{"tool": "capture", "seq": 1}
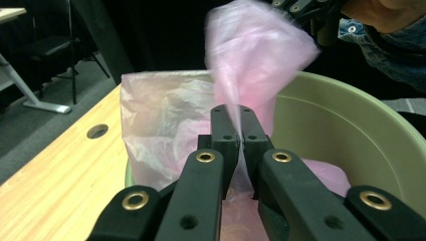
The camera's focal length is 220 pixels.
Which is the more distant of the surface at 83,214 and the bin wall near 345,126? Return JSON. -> {"value": "surface at 83,214"}
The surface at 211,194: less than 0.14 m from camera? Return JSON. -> {"value": true}
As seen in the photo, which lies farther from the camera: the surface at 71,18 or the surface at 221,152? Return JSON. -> {"value": "surface at 71,18"}
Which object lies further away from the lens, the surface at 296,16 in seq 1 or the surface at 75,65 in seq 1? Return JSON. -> {"value": "surface at 75,65 in seq 1"}
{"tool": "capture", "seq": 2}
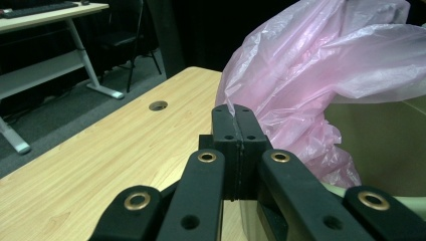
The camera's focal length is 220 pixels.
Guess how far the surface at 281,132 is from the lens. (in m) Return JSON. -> {"value_m": 0.134}
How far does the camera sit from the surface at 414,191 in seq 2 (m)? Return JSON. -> {"value_m": 0.224}
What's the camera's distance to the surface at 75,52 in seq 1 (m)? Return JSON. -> {"value_m": 2.097}
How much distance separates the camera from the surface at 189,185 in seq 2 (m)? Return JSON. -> {"value_m": 0.062}
